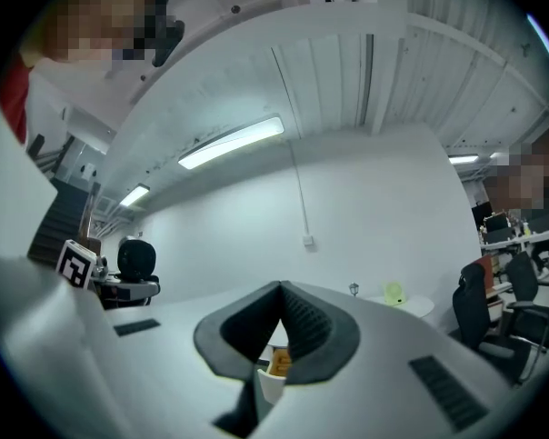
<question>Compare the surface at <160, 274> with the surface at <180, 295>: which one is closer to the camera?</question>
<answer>the surface at <180, 295></answer>
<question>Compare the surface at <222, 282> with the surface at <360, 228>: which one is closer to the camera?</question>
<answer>the surface at <360, 228></answer>
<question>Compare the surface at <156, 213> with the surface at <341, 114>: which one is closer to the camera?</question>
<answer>the surface at <341, 114></answer>
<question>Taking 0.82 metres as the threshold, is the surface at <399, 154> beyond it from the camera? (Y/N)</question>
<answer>Y</answer>
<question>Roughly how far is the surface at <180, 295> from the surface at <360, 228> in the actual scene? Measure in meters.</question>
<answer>2.52 metres</answer>
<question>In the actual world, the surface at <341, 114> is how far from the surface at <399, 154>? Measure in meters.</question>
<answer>0.85 metres</answer>
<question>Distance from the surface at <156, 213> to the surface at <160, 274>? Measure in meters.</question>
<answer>1.30 metres</answer>
